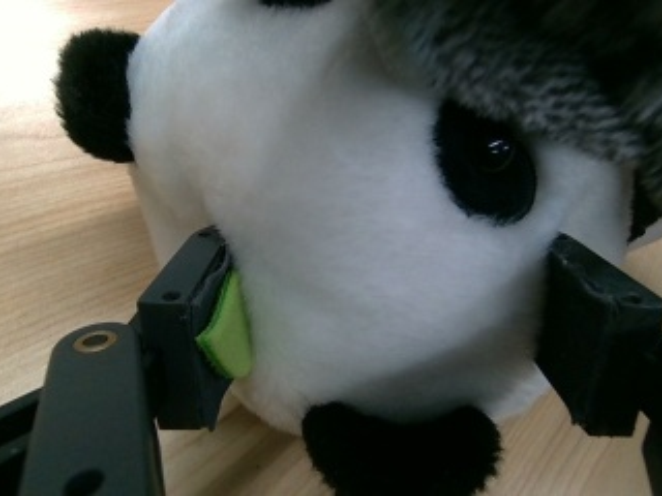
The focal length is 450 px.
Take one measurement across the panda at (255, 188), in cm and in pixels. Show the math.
Physical span ≈ 13.1 cm
Endpoints: (60, 66), (532, 360)
Span in the image = √((532 - 60)² + (360 - 66)²) = 556 px
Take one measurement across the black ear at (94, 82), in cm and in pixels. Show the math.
Physical span ≈ 3.4 cm
Endpoints: (92, 153), (97, 29)
Span in the image = √((97 - 92)² + (153 - 29)²) = 124 px
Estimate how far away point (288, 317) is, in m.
0.10
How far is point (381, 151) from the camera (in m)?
0.09
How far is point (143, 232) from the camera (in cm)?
15.0
